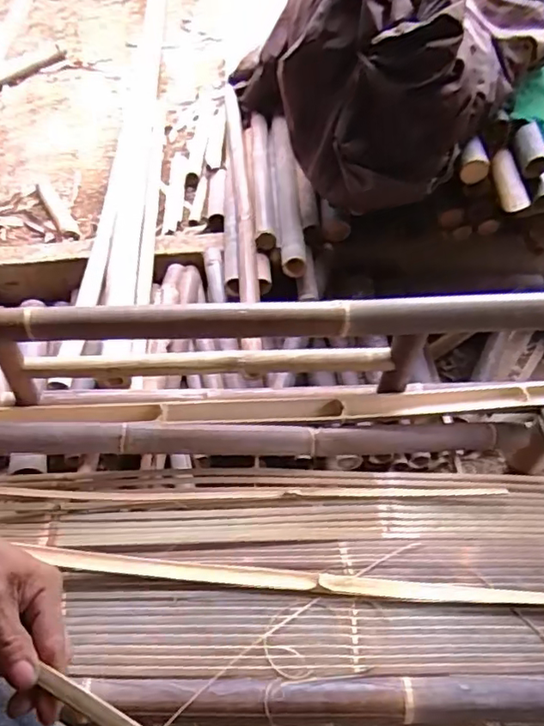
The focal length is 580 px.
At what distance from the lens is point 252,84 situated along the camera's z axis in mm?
2177

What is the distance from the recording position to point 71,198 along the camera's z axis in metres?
2.039

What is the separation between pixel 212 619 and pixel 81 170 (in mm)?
1712

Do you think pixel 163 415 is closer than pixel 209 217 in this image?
Yes

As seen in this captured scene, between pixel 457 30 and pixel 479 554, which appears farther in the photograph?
pixel 457 30

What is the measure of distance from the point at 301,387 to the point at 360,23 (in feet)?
2.756

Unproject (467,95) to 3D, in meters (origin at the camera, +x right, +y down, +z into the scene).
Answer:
(0.409, -0.566, 1.337)

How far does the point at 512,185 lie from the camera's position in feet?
4.844

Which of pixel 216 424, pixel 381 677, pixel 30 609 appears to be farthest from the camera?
pixel 216 424

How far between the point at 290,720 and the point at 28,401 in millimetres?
822

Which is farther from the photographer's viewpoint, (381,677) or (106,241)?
(106,241)

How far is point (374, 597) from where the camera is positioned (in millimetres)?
1017

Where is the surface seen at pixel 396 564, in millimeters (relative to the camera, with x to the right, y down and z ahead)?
(225, 376, 1062)

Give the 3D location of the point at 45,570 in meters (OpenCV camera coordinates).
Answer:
(-0.154, 0.141, 0.367)

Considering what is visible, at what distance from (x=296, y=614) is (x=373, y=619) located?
13.5cm

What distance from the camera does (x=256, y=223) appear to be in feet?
5.632

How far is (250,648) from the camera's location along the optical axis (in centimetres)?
95.3

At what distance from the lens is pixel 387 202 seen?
1570mm

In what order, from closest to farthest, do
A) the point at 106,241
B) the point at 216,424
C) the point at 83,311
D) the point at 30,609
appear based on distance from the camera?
the point at 30,609, the point at 83,311, the point at 216,424, the point at 106,241

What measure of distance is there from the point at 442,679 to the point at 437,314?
0.641m

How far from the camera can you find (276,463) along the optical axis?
118.7 centimetres

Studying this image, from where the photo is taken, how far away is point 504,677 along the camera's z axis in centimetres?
95.1

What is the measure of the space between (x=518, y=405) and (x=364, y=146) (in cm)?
72.1
